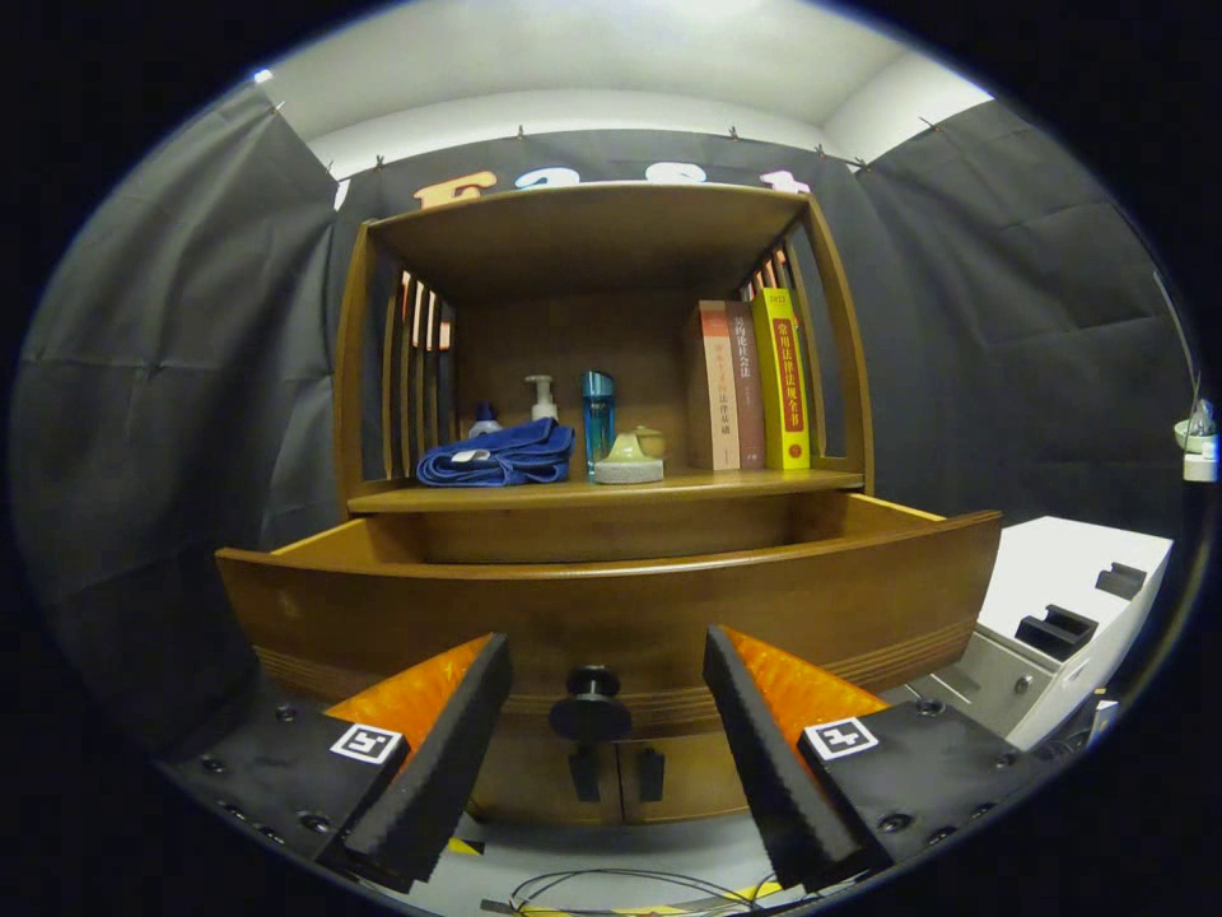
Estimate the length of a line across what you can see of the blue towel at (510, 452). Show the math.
Actual size ≈ 20.0 cm
Opposite edges: (420, 460), (573, 448)
Size in the image = √((573 − 420)² + (460 − 448)²) = 153 px
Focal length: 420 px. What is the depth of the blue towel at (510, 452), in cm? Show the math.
Distance = focal length × actual size / size in the image = 420 × 20.0 / 153 = 54.9 cm
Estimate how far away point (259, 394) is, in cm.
80.2
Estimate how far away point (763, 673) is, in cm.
10.8
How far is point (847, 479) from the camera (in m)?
0.375
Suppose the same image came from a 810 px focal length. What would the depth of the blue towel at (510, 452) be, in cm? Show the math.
Distance = focal length × actual size / size in the image = 810 × 20.0 / 153 = 105.9 cm
